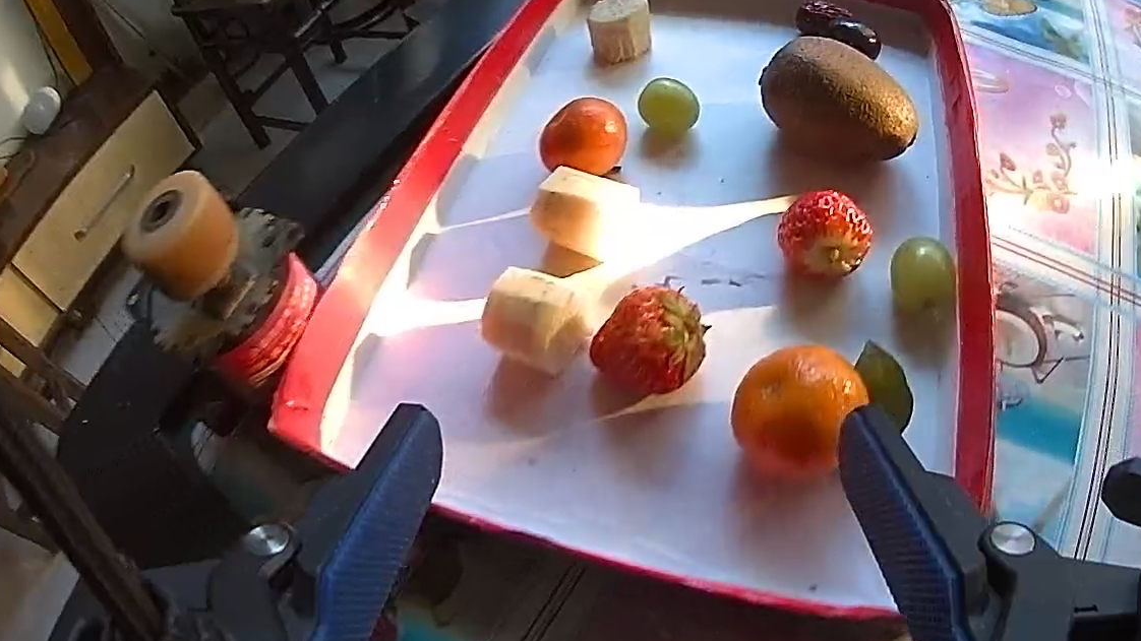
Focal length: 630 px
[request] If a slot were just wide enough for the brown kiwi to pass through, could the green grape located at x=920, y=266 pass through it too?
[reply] Yes
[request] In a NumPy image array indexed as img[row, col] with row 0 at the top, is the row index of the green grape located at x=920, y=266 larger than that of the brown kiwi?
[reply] Yes
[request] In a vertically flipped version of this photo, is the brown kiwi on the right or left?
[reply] Right
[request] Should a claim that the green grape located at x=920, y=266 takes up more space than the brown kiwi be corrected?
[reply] Yes
